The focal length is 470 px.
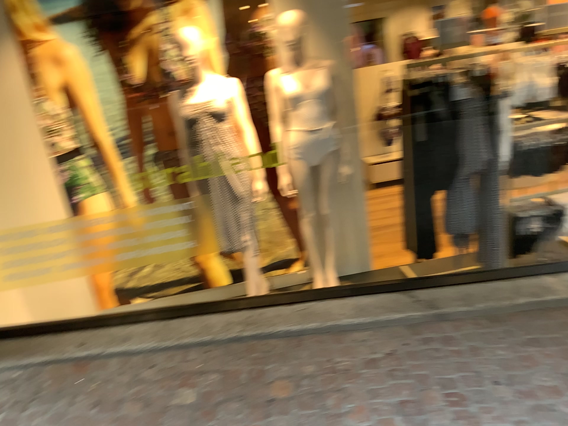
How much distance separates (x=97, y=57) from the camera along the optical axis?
2.79 metres

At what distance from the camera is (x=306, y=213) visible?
3.17 meters

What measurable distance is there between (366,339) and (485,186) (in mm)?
1344

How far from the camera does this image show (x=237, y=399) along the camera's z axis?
2023 mm

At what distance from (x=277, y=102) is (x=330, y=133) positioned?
1.71 ft

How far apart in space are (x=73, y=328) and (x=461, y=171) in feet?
7.79

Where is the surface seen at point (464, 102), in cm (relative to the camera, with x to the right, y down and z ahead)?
(105, -63, 267)

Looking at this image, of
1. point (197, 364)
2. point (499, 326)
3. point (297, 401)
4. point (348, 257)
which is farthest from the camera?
point (348, 257)

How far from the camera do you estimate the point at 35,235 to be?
248 centimetres

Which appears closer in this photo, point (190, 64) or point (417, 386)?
point (417, 386)

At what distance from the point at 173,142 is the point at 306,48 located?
3.34 ft

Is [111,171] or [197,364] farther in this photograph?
[111,171]

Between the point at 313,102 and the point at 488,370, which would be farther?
the point at 313,102

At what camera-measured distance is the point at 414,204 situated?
2.89m

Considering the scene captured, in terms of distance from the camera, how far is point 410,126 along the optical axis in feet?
9.09

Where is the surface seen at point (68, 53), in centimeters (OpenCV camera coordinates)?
(-123, -94, 275)

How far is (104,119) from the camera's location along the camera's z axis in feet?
9.45

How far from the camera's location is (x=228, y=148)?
2.90 metres

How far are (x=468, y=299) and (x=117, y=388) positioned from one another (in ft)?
6.06

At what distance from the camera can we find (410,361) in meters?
2.19

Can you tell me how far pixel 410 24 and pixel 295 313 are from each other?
1764 millimetres

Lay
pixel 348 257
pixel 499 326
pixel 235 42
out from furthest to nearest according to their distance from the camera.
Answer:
pixel 348 257 → pixel 235 42 → pixel 499 326

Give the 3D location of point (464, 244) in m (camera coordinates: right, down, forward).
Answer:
(1.25, 0.21, 3.19)
